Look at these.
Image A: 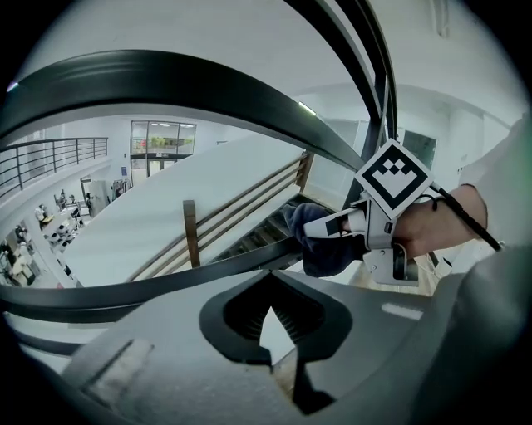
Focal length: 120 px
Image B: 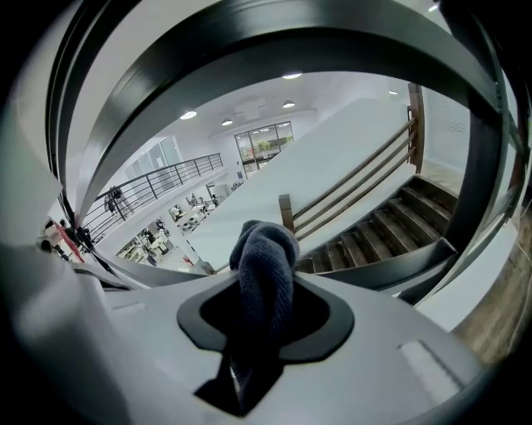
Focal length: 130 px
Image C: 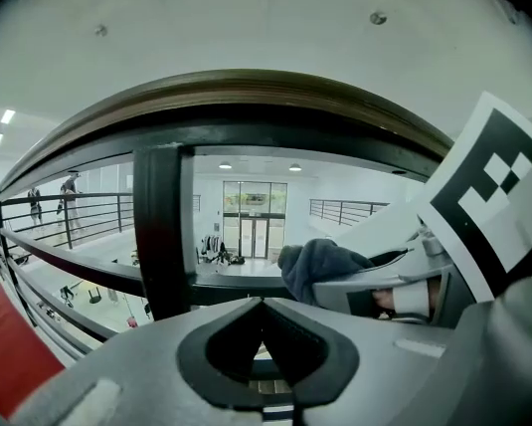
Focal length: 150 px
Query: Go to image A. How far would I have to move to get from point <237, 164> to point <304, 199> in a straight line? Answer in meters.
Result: 1.31 meters
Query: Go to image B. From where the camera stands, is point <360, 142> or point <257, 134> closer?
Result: Point <360, 142>
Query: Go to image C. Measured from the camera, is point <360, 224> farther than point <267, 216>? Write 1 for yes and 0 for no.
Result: 0
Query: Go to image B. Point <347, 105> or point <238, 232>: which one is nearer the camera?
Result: Point <347, 105>
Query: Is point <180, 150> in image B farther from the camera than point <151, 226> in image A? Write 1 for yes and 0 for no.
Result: 1
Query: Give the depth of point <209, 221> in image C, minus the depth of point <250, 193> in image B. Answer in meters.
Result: 6.06 meters
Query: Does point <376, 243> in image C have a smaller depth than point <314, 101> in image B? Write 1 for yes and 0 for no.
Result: 1
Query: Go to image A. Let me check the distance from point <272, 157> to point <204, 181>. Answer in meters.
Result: 1.03 meters
